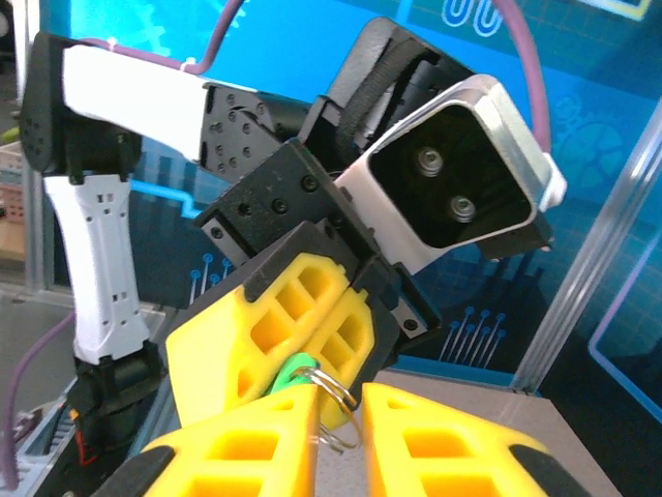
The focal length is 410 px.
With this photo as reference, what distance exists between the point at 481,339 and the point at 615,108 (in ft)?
1.663

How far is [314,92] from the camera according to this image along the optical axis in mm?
662

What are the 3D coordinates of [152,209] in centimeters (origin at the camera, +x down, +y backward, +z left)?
(-7.7, -72.3, 32.3)

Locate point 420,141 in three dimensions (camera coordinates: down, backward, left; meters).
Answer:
(-0.033, -0.122, -0.026)

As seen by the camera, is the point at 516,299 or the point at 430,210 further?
the point at 516,299

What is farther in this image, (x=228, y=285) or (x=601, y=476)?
(x=601, y=476)

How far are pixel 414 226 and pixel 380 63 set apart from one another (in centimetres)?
10.2

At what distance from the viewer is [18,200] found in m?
0.827

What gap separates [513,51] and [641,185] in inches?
13.67

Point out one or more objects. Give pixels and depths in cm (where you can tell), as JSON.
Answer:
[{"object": "green key", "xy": [292, 367], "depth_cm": 10.8}, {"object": "keyring", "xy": [344, 407]}]

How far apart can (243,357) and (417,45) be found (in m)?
0.161

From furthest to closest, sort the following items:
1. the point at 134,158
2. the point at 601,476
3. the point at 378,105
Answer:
the point at 601,476 → the point at 134,158 → the point at 378,105

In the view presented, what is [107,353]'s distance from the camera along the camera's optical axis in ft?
1.388

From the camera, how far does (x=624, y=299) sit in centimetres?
73.7

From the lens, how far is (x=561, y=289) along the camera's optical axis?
0.839 meters

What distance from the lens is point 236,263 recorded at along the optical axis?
17.8cm

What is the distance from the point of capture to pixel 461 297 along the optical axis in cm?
83.6

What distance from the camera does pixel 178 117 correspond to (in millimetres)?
278
